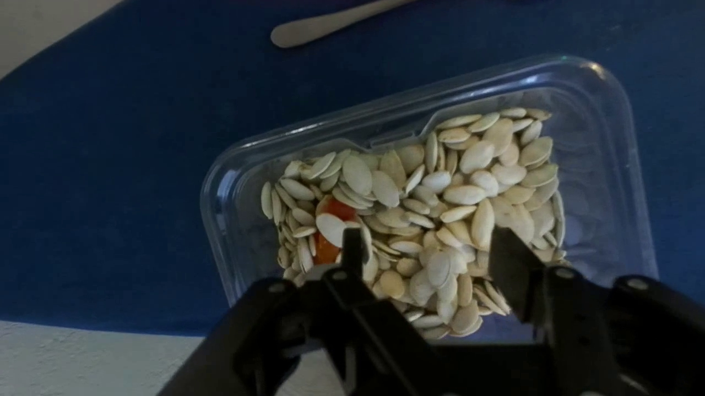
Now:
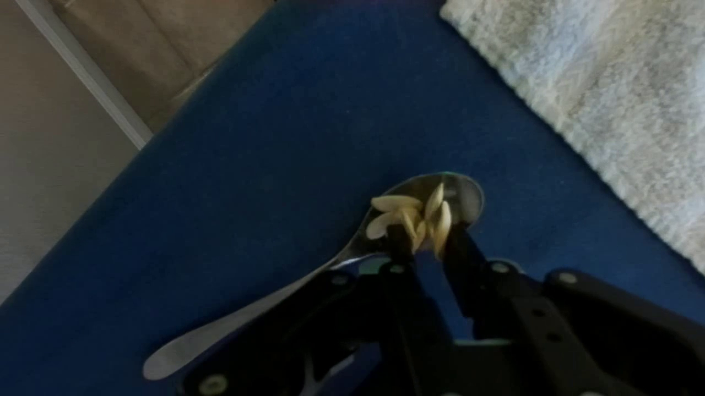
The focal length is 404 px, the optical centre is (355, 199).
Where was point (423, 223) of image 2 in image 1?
moved
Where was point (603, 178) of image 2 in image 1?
out of view
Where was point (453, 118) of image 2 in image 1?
out of view
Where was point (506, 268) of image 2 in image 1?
on the gripper
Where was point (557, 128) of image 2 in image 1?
out of view
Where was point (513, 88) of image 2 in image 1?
out of view
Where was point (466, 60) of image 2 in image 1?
out of view
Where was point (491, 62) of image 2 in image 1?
out of view
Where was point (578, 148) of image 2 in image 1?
out of view
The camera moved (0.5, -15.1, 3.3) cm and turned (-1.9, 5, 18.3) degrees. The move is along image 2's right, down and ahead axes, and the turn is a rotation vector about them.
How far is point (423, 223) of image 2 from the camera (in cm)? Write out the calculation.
In image 1: it moved, so can't triangulate
Estimated depth: about 16.3 cm
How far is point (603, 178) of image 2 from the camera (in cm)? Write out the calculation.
In image 1: out of view, so can't triangulate
Estimated depth: about 17.8 cm
